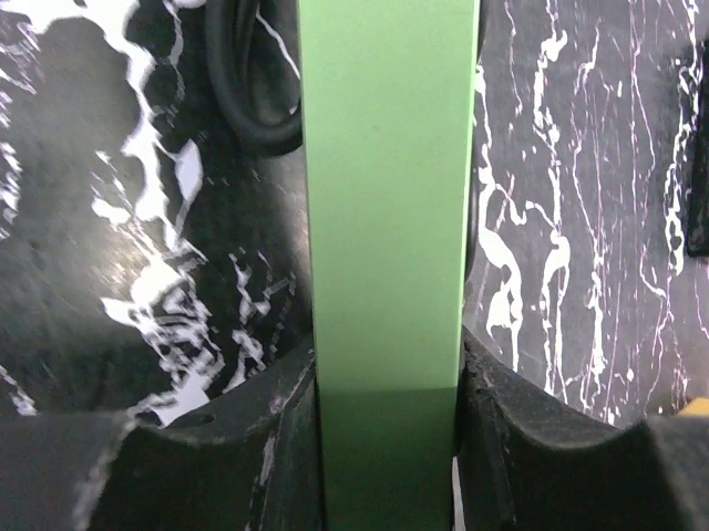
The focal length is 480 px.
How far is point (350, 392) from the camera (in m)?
0.10
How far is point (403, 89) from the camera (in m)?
0.08
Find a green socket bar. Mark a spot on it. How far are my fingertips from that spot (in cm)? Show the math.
Where the fingertips would meet: pixel (394, 327), depth ~ 14.9 cm
Green socket bar: pixel (386, 49), depth ~ 7.6 cm
Ahead = object depth - fingertip depth = 7.6 - 14.9 = -7.3 cm
Right of the fingertips ~ 0.0 cm
Down from the fingertips ~ -5.3 cm
Straight-line distance = sqrt(ahead**2 + right**2 + down**2) = sqrt((-7.3)**2 + 0.0**2 + (-5.3)**2) = 9.0 cm
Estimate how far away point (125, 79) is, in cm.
12.5
